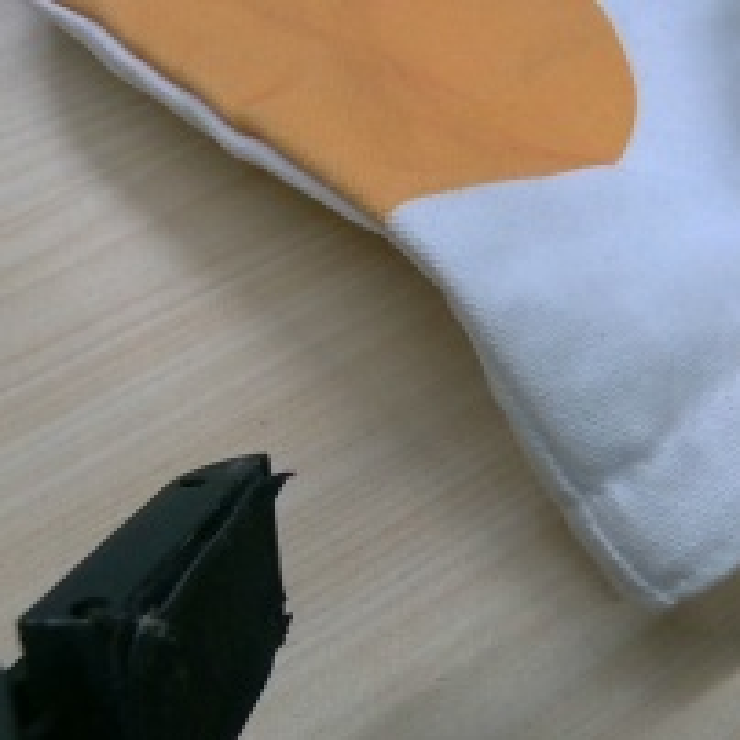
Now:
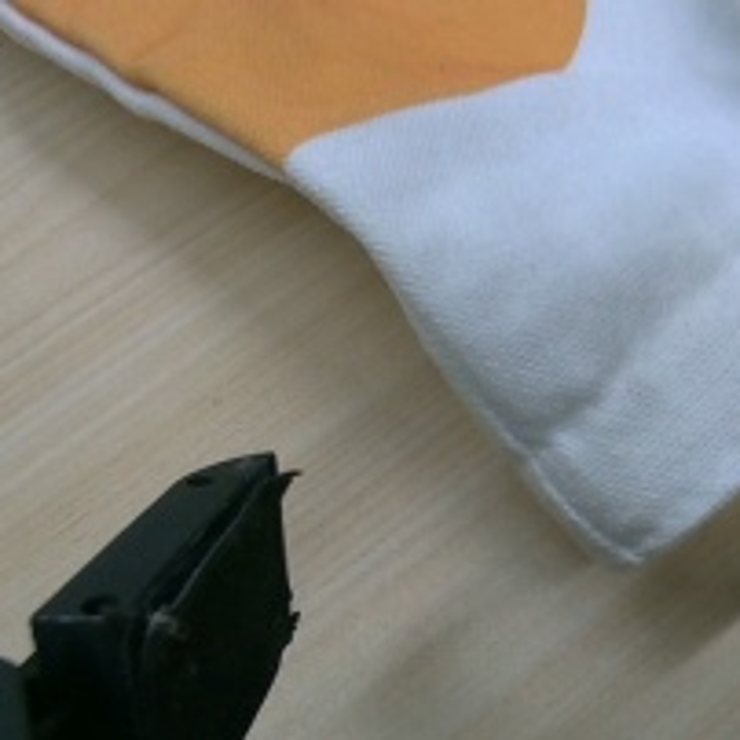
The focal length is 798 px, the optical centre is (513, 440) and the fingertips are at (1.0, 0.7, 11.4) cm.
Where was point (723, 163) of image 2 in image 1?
out of view
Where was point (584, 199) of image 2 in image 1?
[641, 280]
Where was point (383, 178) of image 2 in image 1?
[472, 241]
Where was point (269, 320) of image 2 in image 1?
[320, 352]
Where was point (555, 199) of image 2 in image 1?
[616, 277]
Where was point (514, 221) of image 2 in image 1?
[584, 293]
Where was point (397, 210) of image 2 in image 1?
[486, 271]
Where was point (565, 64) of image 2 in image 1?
[618, 159]
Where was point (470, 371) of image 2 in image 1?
[538, 420]
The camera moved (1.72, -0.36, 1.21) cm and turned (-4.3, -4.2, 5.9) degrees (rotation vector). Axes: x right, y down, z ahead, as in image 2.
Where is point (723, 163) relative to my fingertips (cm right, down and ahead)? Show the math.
Same point in image 1: out of view, so can't triangulate
Estimated depth: about 13.8 cm
Right of the camera = (x - centre x) * depth / focal length = (723 - 513) * 13.8 / 798 = 3.6 cm
Down from the camera = (y - centre y) * depth / focal length = (163 - 440) * 13.8 / 798 = -4.8 cm
Offset = (right, down, depth) - fingertips = (3.6, -4.8, 13.8) - (1.0, 0.7, 11.4) = (2.6, -5.5, 2.4) cm
Between the fingers? no
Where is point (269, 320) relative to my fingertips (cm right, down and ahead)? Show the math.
Same point in image 1: (320, 352)
Lens distortion: small
Corrected for the turn = (320, 352) rotated by (4.3, 4.2, -5.9) degrees = (368, 310)
Shift in x = 368 - 269 = 99 px
Pixels from centre = 368 - 513 = -145 px
Depth = (focal length * move right - pixels from centre * move ahead) / shift = (798 * 1.72 - (-145) * 1.21) / 99 = (1372.56 - (-175.45)) / 99 = 1548.01 / 99 = 15.6 cm
Right of the camera = (x - centre x) * depth / focal length = (269 - 513) * 15.6 / 798 = -4.8 cm
Down from the camera = (y - centre y) * depth / focal length = (320 - 440) * 15.6 / 798 = -2.3 cm
Offset = (right, down, depth) - fingertips = (-4.8, -2.3, 15.6) - (1.0, 0.7, 11.4) = (-5.8, -3.0, 4.2) cm
Between the fingers? no
